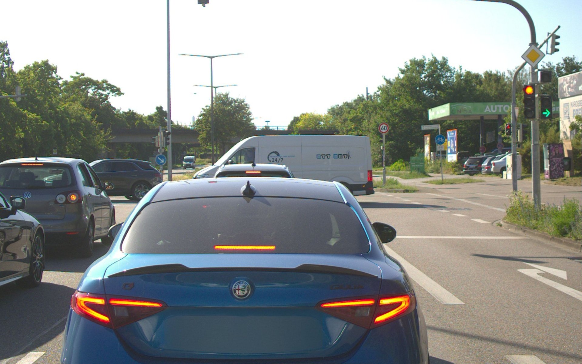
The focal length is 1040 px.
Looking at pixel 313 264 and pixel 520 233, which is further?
pixel 520 233

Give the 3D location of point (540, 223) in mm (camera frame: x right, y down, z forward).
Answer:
(5423, 956, 22362)

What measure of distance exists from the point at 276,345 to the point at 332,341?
9.9 inches

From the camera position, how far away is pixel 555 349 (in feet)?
28.4

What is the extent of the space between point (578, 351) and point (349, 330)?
4590mm

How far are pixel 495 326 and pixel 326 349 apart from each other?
5.55 m

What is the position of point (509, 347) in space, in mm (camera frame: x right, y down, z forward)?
(1830, 1395, 8624)

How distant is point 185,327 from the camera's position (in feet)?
14.5

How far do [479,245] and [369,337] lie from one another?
15.0 metres

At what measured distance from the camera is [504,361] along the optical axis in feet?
26.5

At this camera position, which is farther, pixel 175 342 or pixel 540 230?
pixel 540 230

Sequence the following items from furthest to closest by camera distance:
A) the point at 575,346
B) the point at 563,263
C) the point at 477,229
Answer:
the point at 477,229, the point at 563,263, the point at 575,346

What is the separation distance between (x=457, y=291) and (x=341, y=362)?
26.8ft

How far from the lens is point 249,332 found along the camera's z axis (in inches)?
185

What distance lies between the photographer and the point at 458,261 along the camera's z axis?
16271mm

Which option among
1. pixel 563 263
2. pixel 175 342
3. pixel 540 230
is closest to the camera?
pixel 175 342

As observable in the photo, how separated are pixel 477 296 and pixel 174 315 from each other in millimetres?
7980

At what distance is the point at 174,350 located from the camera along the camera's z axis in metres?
4.61

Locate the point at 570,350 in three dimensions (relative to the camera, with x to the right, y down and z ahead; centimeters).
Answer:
(232, 141, 856)

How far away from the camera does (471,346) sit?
871 centimetres

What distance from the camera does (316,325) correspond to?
465cm

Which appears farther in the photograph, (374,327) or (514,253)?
(514,253)

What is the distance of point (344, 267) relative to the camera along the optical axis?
4.85m
